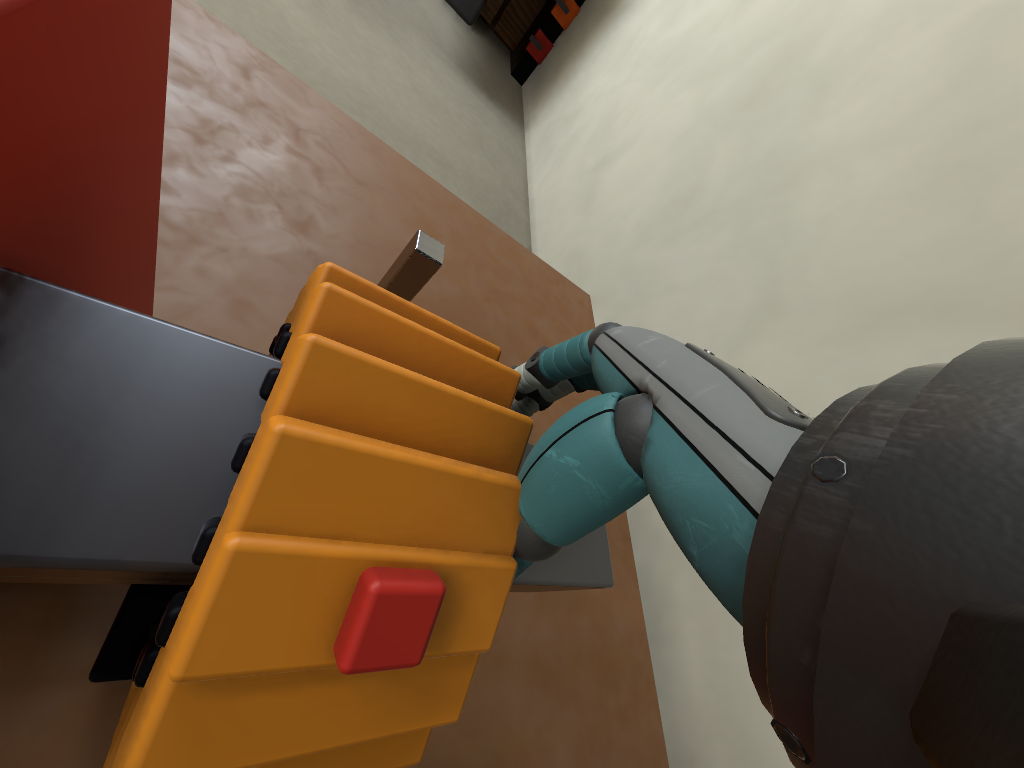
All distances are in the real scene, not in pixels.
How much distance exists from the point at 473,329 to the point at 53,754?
40.5cm

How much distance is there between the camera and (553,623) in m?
0.36

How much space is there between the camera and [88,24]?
0.08m

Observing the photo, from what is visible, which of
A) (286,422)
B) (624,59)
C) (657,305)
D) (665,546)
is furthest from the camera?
(624,59)

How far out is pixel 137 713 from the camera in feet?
0.22

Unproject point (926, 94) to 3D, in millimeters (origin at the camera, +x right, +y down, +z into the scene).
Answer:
(1133, -791, 1004)

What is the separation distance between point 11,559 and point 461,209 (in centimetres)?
56.8

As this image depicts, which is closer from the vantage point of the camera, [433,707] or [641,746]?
[433,707]

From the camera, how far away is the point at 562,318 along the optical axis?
2.040 feet

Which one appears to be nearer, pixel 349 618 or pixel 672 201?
pixel 349 618

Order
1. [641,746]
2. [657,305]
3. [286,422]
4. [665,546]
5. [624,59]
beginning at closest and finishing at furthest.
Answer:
[286,422], [641,746], [665,546], [657,305], [624,59]

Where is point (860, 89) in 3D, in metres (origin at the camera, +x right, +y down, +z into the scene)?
(1.085, -0.916, 1.142)

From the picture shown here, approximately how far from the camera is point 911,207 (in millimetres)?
944

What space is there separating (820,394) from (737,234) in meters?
0.65

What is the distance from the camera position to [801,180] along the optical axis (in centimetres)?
118.7

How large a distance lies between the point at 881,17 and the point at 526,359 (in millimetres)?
1749

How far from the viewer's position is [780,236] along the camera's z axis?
46.36 inches

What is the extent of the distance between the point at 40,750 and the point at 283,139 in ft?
1.53

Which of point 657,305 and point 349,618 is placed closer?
point 349,618

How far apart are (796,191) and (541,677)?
4.998ft

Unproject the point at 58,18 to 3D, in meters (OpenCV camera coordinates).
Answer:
(-0.086, -0.069, 0.069)

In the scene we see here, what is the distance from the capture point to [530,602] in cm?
35.2

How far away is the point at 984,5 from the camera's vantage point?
38.26 inches
